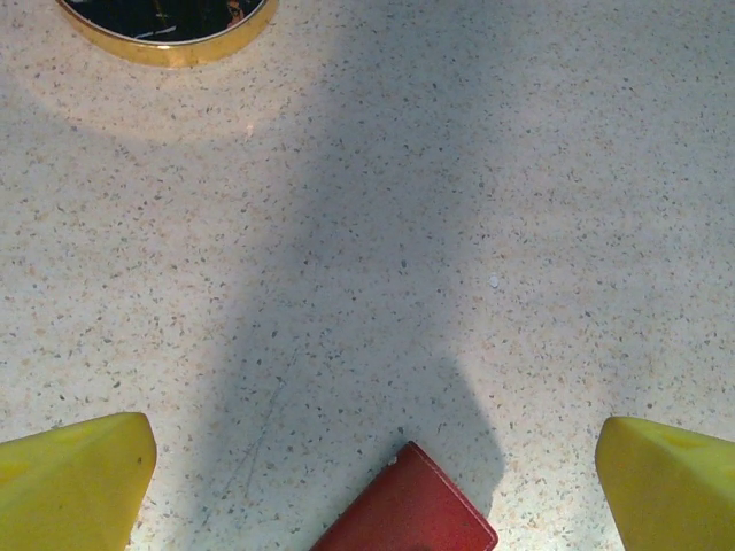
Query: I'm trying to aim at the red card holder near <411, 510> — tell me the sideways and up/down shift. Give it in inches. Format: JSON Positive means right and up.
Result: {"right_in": 0.8, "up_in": -6.1}
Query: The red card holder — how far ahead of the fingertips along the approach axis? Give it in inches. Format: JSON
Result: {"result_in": 3.7}
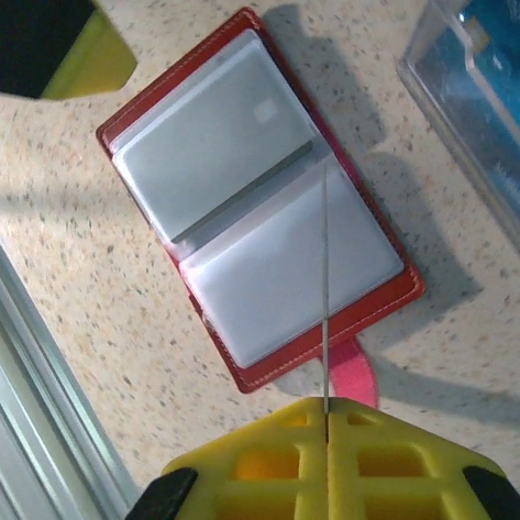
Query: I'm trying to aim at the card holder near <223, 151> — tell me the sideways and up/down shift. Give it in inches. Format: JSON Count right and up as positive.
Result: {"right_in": -1.9, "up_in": 1.1}
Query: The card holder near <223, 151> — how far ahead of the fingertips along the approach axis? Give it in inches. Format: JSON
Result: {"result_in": 5.3}
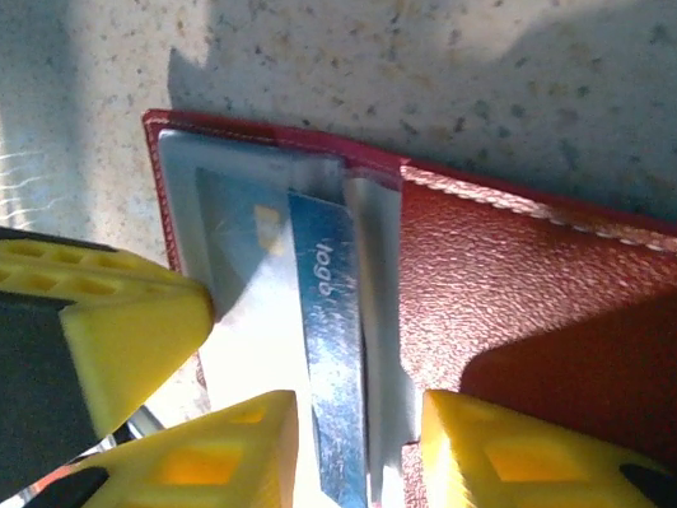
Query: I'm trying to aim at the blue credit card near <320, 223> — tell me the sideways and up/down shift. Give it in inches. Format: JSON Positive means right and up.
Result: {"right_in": -0.3, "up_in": 1.1}
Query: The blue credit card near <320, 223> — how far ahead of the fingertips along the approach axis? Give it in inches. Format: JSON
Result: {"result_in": 0.9}
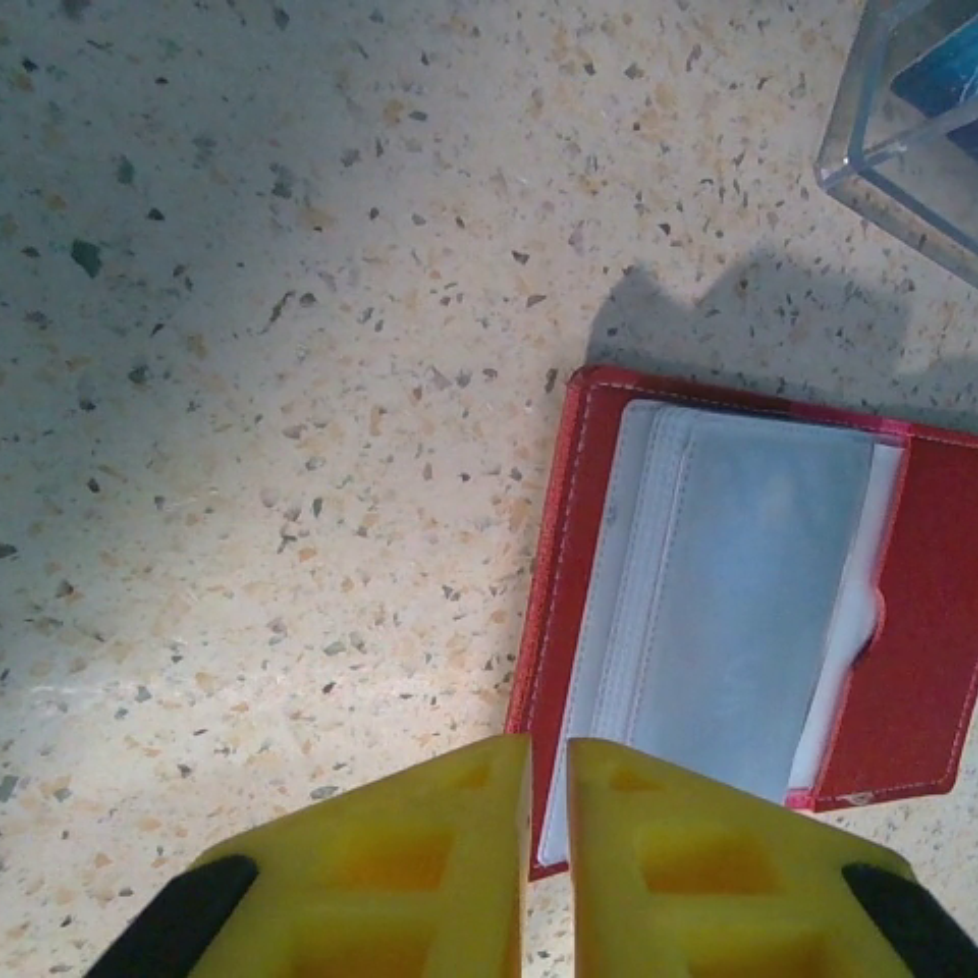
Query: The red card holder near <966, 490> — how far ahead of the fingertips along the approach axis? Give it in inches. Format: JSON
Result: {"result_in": 4.6}
